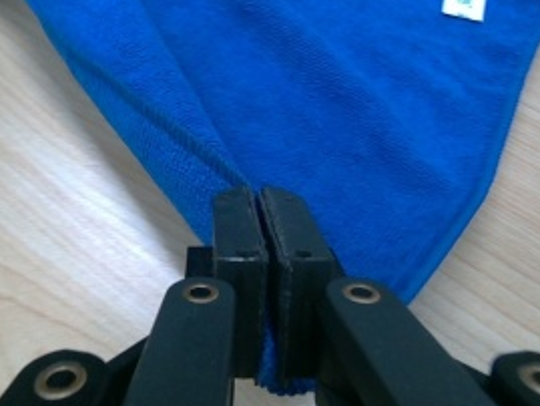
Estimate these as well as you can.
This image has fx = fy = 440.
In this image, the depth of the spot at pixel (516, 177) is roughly 19.0 cm.
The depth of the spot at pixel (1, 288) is 14.0 cm.
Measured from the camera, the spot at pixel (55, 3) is 19.3 cm away.
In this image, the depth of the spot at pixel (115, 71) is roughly 17.4 cm.
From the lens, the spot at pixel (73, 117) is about 18.6 cm away.
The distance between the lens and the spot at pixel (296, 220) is 9.4 cm.
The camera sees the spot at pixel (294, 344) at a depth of 8.1 cm.
